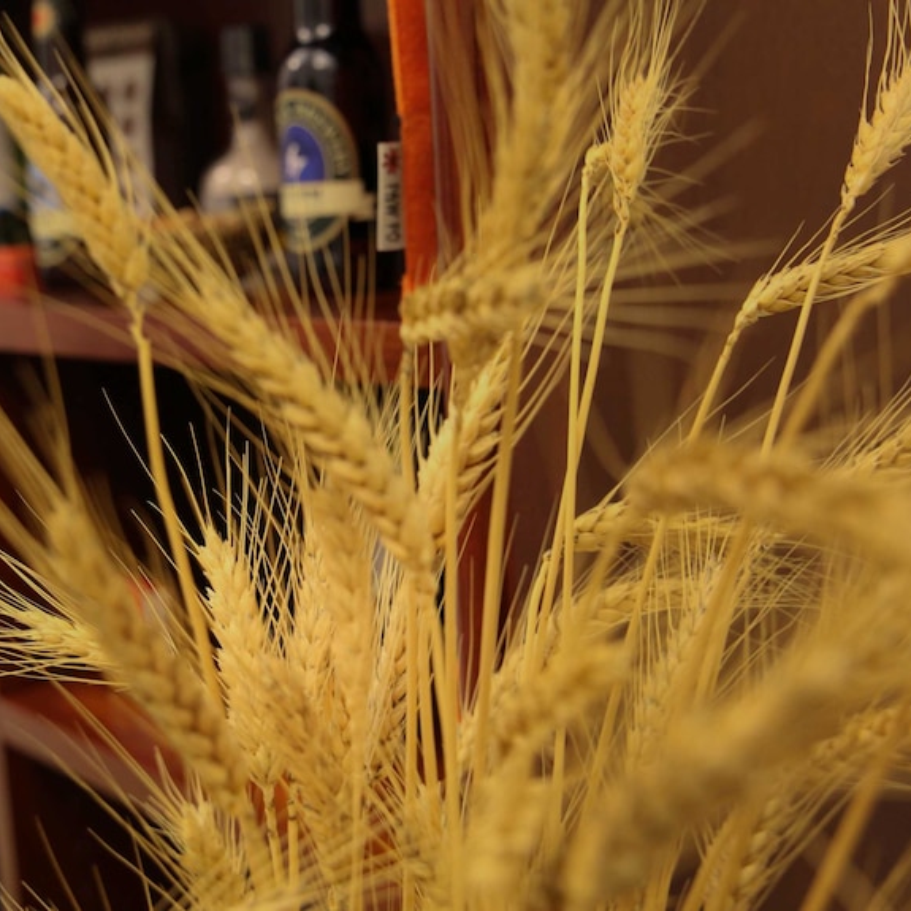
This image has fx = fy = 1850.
Do you think the surface at 19,783 or the surface at 707,255 is closer to the camera? Tell me briefly.

The surface at 707,255 is closer.

Tell me the distance between the camera and the bottle label at 317,171. Tell me briefly.

About 4.1 ft.

depth of the wooden shelf board at 16,323
Tell me briefly.

4.5 ft from the camera.

distance camera the clear glass bottle at 247,132
Tell me briefly.

Around 4.8 ft.

How far into the scene is the surface at 232,240, counting from the camera? Tell me briefly.

Looks like 4.4 ft.

I'd like the distance from the camera to the surface at 621,357. Tell me briefly.

I'd say 3.7 ft.

